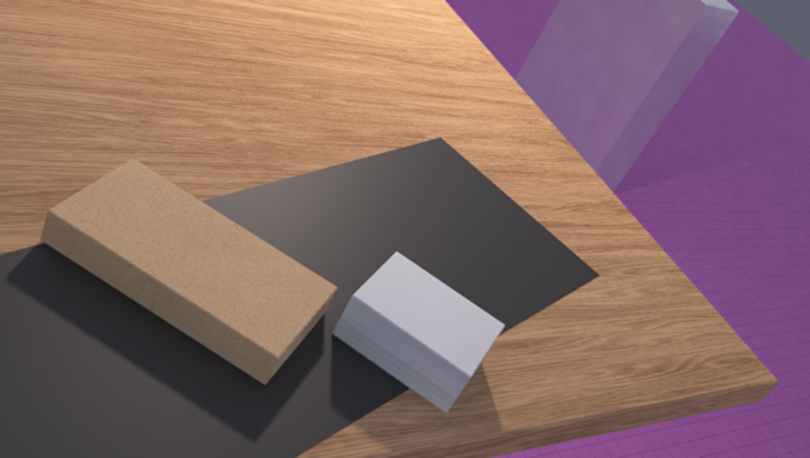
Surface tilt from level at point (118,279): 90°
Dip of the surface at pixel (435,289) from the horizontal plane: 0°
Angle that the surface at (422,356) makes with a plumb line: 0°
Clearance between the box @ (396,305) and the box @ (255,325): 1.2 centimetres
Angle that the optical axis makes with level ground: 33°
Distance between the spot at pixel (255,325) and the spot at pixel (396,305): 9.8 centimetres
